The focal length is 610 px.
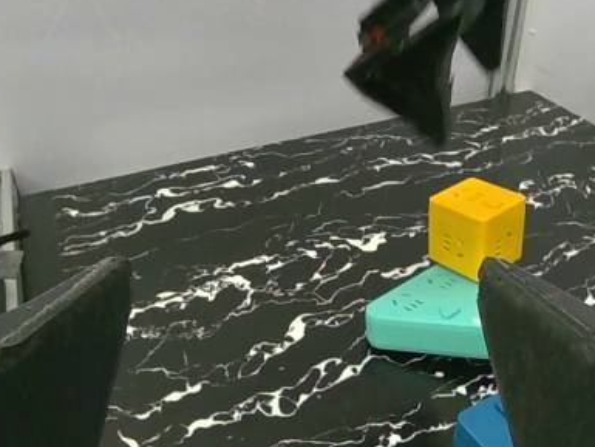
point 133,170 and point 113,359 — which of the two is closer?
point 113,359

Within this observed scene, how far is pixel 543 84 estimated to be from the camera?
2.924ft

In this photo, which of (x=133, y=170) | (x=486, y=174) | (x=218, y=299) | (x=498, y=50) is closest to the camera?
(x=498, y=50)

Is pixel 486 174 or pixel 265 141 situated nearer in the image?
pixel 486 174

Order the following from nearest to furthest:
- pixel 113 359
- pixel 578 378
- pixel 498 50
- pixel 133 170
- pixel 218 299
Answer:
pixel 578 378, pixel 113 359, pixel 498 50, pixel 218 299, pixel 133 170

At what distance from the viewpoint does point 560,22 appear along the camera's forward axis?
827 millimetres

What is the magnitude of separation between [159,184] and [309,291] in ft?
0.835

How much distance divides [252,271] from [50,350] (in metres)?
0.477

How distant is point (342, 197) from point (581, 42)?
1.376ft

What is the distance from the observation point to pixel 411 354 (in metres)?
0.492

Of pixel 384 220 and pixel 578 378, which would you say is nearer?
pixel 578 378

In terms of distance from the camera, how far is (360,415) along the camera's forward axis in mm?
447

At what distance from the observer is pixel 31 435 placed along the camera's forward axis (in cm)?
9.9

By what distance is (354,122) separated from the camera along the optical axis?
898mm

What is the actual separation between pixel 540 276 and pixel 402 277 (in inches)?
5.13

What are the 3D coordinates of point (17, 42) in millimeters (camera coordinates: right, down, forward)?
(-313, -203, 671)

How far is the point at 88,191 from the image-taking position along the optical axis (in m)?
0.703

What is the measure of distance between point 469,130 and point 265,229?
13.57 inches

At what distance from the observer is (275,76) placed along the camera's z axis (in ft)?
2.654

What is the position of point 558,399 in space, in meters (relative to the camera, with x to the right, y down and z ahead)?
(0.044, 0.030, 0.103)

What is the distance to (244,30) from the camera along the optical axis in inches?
29.87

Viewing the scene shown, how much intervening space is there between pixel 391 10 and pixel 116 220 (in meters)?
0.404

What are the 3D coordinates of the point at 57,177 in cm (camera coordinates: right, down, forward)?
(-30.5, -5.9, 77.2)
